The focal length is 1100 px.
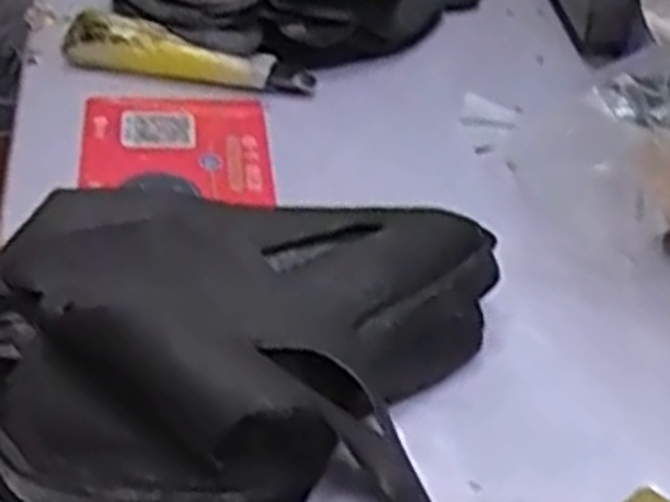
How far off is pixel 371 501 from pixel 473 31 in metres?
0.472

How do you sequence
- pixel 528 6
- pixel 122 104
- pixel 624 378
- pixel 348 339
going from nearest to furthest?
pixel 348 339 < pixel 624 378 < pixel 122 104 < pixel 528 6

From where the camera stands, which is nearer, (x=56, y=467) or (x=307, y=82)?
(x=56, y=467)

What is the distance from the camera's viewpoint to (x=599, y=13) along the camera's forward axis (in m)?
0.819

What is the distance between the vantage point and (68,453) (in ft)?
1.510

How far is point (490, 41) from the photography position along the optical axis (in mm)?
855

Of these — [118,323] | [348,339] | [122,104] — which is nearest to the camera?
[118,323]

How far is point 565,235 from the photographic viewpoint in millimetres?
680

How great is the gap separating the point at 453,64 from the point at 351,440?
430 mm

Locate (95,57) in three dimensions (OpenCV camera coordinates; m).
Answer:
(-0.161, -0.129, 0.744)

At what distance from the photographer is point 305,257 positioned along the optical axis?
55.4cm

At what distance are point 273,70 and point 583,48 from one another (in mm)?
247

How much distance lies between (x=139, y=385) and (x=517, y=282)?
0.264 meters

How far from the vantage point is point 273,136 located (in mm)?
715

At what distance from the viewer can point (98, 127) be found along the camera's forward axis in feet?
2.252

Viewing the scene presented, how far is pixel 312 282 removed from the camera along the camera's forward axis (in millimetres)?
539

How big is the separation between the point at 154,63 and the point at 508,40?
11.10 inches

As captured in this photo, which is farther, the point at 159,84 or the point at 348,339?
the point at 159,84

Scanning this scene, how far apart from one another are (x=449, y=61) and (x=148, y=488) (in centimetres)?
47.0

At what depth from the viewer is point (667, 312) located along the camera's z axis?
0.624 meters

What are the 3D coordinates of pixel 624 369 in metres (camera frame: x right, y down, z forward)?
(0.153, 0.063, 0.580)

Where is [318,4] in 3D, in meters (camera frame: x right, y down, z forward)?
(-0.012, -0.176, 0.790)

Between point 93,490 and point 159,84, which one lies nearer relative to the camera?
point 93,490
